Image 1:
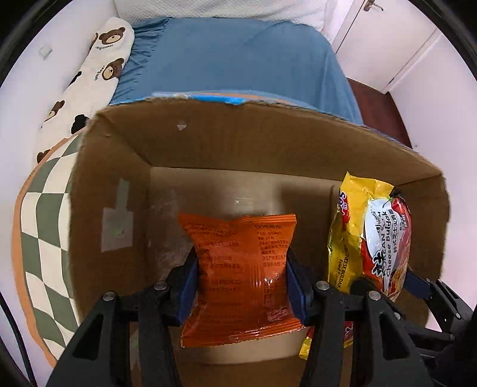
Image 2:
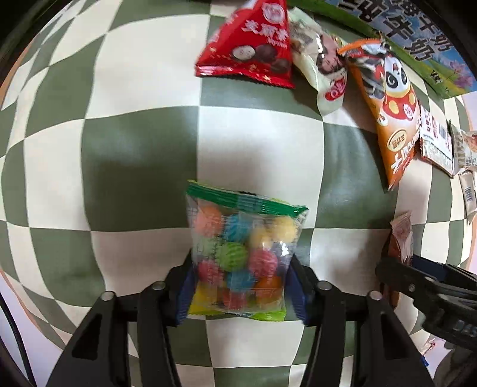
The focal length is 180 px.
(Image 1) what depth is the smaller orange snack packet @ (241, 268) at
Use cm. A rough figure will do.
9 cm
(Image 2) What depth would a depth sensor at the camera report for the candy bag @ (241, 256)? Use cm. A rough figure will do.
10 cm
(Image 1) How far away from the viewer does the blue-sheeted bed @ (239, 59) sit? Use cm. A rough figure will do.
66 cm
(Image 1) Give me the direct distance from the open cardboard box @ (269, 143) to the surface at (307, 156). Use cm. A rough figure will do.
4 cm
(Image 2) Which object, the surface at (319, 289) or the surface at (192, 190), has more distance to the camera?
the surface at (192, 190)
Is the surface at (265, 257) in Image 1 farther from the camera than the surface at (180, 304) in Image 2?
yes
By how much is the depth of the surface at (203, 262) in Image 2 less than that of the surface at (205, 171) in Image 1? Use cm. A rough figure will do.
9 cm
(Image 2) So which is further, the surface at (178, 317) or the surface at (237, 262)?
the surface at (237, 262)
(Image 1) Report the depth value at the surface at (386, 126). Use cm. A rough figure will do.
121 cm
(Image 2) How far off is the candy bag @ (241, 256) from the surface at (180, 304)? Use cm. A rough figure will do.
4 cm
